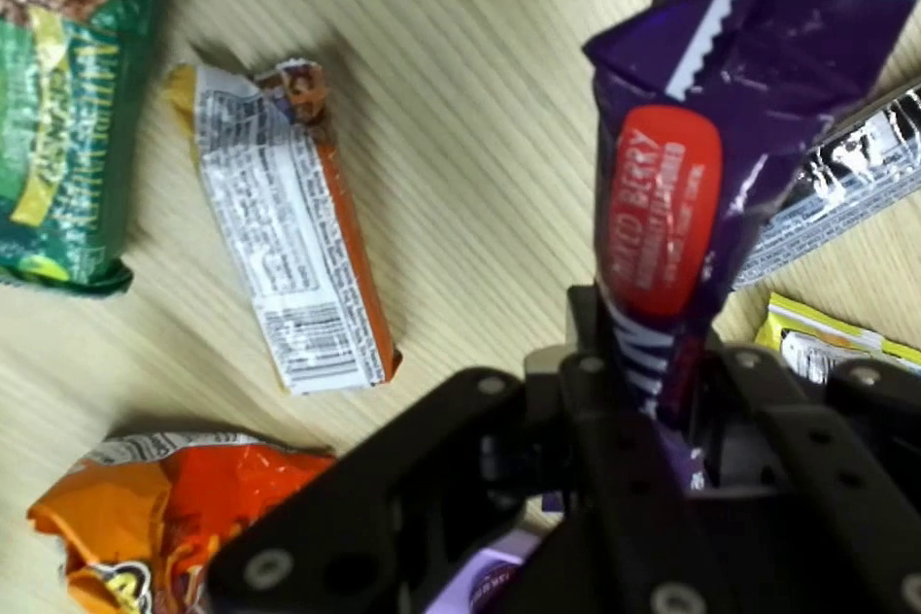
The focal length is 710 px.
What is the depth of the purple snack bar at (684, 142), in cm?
11.7
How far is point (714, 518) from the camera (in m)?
0.091
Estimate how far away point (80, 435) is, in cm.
29.3
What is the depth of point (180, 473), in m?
0.270
